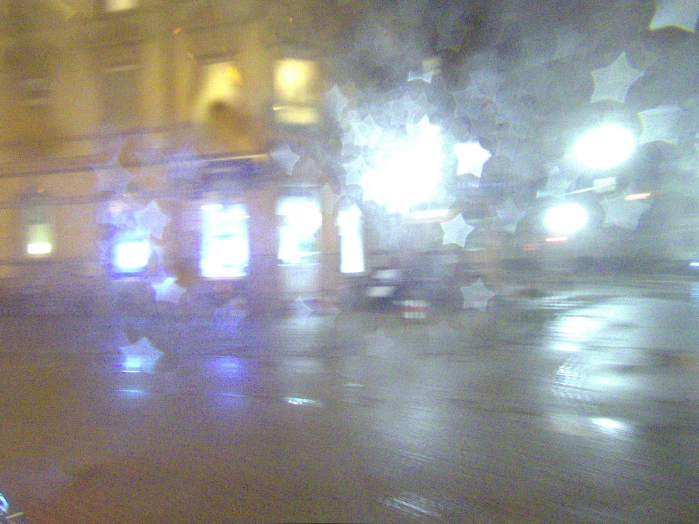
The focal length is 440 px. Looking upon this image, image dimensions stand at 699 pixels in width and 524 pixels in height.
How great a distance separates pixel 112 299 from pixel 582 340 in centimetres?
1262

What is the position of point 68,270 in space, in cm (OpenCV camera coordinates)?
(-896, 26, 1339)

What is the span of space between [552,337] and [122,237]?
1262 centimetres

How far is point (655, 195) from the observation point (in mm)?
51428

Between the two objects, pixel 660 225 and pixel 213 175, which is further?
pixel 660 225

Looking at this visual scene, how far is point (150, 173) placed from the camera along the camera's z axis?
12.9 meters

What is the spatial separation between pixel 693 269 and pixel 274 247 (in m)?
43.8

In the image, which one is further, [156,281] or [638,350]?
[156,281]

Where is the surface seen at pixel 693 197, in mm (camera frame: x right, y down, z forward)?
(30842, -5635, 41120)

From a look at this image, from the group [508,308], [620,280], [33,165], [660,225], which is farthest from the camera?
[660,225]

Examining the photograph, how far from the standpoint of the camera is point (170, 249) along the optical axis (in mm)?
12643

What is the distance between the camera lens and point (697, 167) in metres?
40.4

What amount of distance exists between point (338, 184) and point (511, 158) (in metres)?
5.13

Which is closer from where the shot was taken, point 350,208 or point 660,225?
point 350,208

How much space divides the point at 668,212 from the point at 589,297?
43.3 metres

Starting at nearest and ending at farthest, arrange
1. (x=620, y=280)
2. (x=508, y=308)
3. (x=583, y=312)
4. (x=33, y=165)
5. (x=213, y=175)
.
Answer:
1. (x=508, y=308)
2. (x=213, y=175)
3. (x=583, y=312)
4. (x=33, y=165)
5. (x=620, y=280)

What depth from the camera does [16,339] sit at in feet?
31.0

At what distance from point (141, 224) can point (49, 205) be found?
343 centimetres

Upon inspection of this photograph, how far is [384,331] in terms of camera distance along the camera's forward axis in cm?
926

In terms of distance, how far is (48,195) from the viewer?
44.4ft

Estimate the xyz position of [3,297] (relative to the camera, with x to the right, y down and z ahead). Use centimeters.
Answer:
(-1144, 113, 1377)

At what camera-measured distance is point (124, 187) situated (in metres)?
13.1

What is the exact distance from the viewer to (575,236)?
64.0 meters
